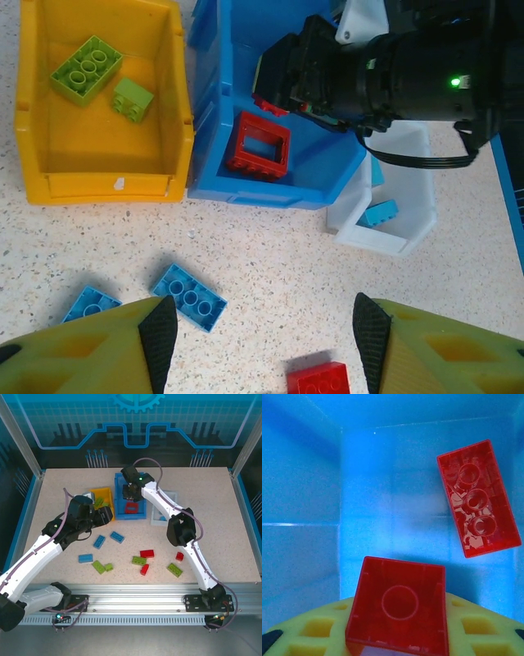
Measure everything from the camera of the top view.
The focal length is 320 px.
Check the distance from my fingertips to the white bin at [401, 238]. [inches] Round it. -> 14
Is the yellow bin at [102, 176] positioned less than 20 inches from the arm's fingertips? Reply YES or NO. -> YES.
